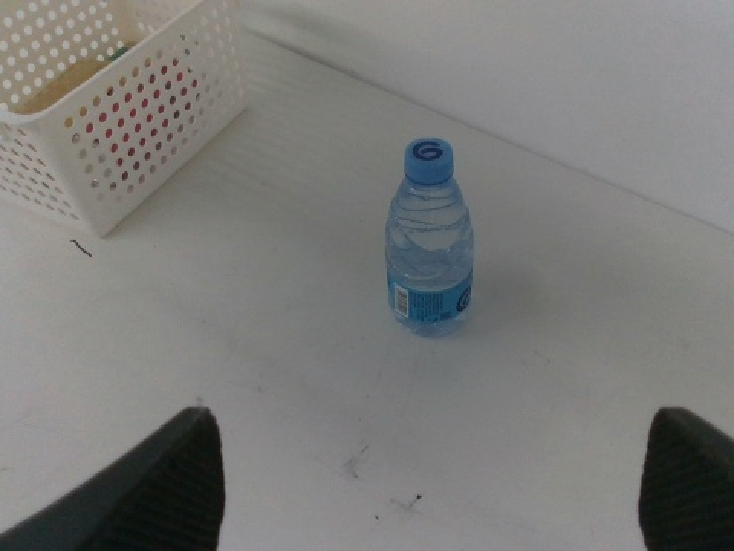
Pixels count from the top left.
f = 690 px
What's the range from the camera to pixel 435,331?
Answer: Approximately 53.6 cm.
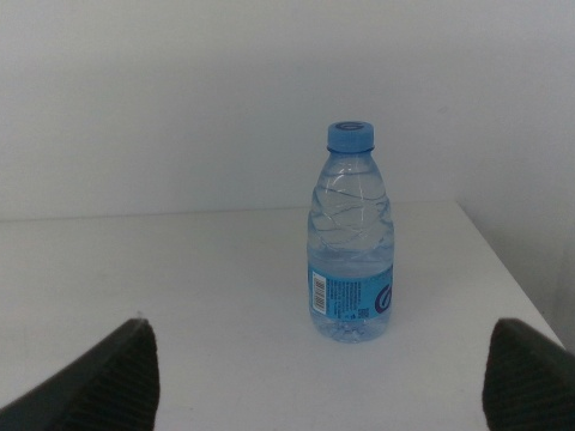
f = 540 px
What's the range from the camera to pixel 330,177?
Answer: Approximately 38.7 cm.
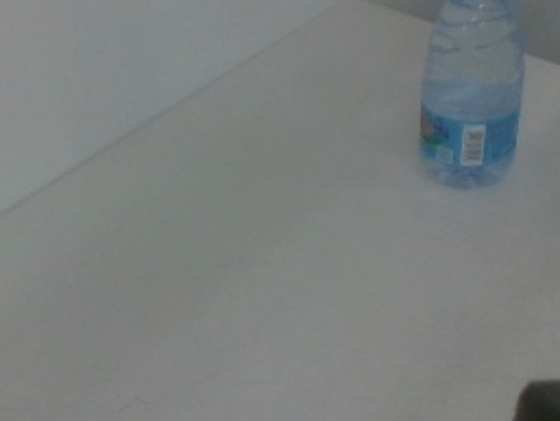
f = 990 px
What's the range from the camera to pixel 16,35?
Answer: Approximately 67.6 cm.
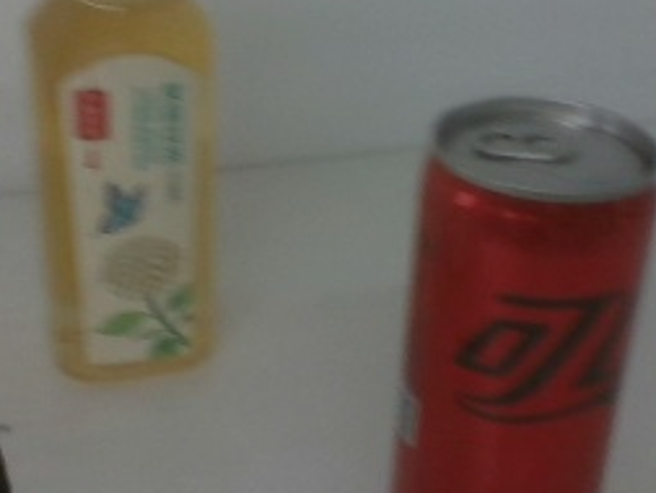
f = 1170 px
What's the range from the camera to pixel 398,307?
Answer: Approximately 49.0 cm.
